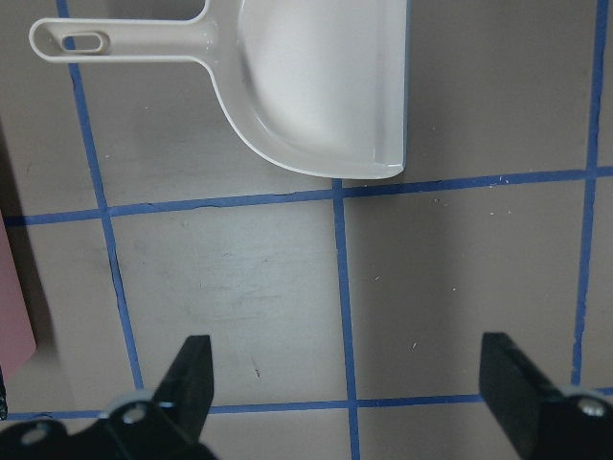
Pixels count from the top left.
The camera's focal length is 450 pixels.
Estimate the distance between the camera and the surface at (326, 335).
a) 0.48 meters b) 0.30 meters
a) 0.48 meters

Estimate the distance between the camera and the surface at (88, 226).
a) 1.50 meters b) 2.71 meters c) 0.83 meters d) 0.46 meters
d) 0.46 meters

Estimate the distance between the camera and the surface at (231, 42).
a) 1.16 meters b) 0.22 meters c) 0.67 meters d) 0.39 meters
d) 0.39 meters

